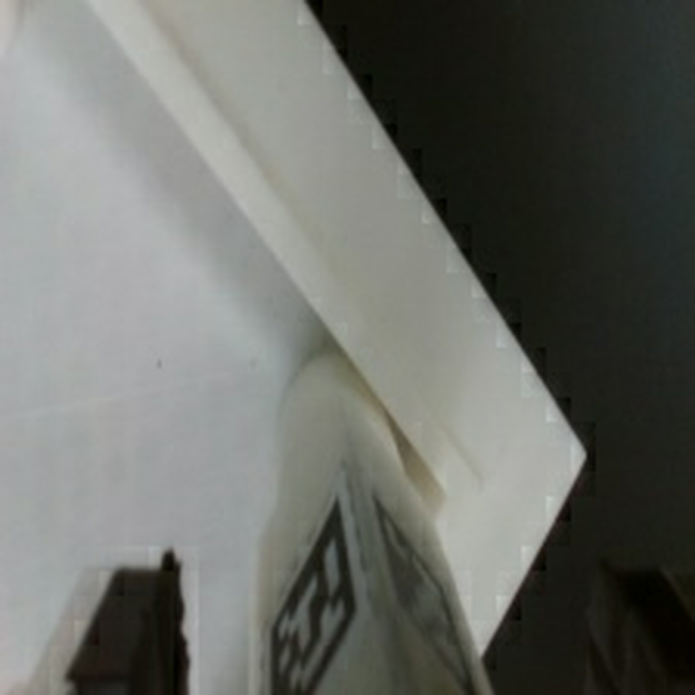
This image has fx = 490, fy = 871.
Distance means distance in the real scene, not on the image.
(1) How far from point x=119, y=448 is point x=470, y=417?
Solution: About 0.096 m
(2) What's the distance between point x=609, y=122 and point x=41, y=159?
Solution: About 0.155 m
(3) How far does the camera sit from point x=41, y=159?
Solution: About 0.122 m
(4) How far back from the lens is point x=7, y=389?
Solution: About 0.130 m
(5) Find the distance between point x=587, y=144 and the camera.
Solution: About 0.145 m
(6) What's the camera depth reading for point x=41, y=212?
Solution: About 0.124 m
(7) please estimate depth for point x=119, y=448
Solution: About 0.138 m
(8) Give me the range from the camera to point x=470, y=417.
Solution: About 0.122 m
